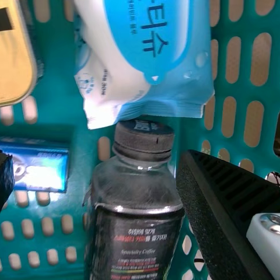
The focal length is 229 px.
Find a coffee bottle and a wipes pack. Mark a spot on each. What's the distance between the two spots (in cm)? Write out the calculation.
Coffee bottle: pixel (135, 230), depth ≈ 14.0 cm
Wipes pack: pixel (169, 90), depth ≈ 13.7 cm
Gap in the image plane ≈ 8.8 cm
Depth gap = 14.0 - 13.7 = 0.3 cm
Total distance = sqrt(gap in the image plane^2 + depth gap^2) = sqrt(8.8^2 + 0.3^2) = 8.8 cm
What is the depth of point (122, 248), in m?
0.14
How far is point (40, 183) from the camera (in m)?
0.17
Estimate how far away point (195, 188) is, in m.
0.09
